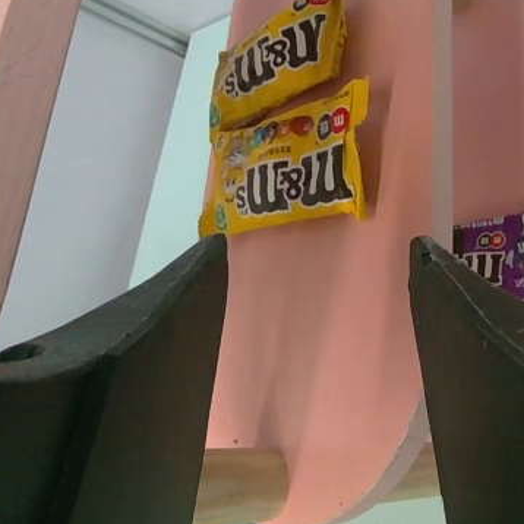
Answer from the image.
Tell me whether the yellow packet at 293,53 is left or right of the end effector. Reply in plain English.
For the yellow packet at 293,53, it's left.
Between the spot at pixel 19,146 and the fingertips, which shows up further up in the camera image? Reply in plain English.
The spot at pixel 19,146 is further up in the camera image.
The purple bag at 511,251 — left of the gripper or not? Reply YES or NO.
NO
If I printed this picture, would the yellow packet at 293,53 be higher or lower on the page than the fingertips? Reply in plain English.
The yellow packet at 293,53 is higher in the picture.
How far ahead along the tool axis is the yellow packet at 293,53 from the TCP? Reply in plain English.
Still 6.5 in.
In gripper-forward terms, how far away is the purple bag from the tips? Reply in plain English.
I'd say 4.6 in.
